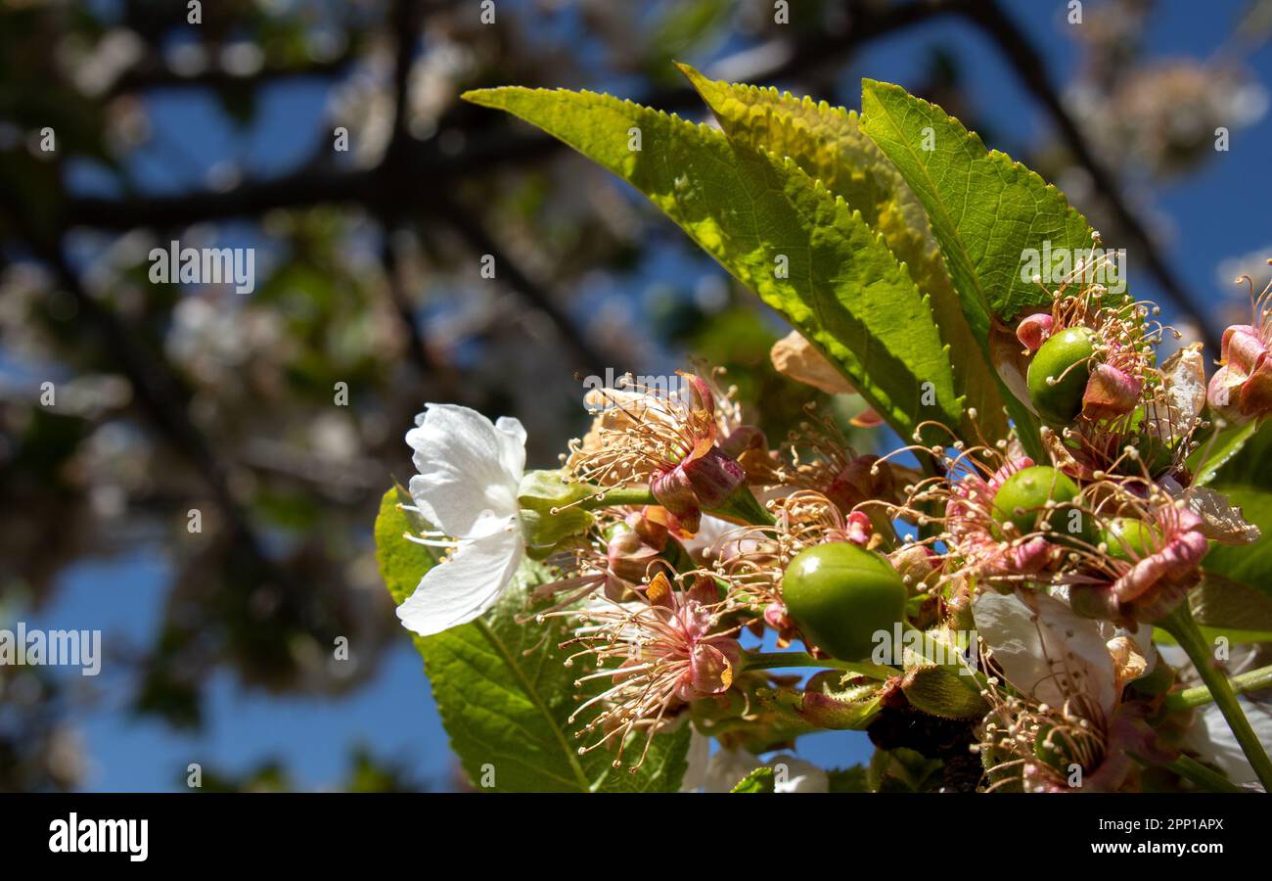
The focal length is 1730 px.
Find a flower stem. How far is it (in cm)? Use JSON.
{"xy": [643, 494], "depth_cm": 16.5}
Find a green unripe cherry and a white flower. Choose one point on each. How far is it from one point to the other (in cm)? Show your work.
Green unripe cherry: at (842, 597), depth: about 14.6 cm
White flower: at (466, 513), depth: about 16.6 cm
Difference across the image: about 3.4 cm
Depth difference = 16.6 - 14.6 = 2.0 cm
Straight-line distance = sqrt(difference across the image^2 + depth difference^2) = sqrt(3.4^2 + 2.0^2) = 3.9 cm
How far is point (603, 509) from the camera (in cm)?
16.7
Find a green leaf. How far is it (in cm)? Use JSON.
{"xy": [766, 233], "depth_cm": 16.5}
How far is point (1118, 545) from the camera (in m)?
0.147
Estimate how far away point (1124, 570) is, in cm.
14.7
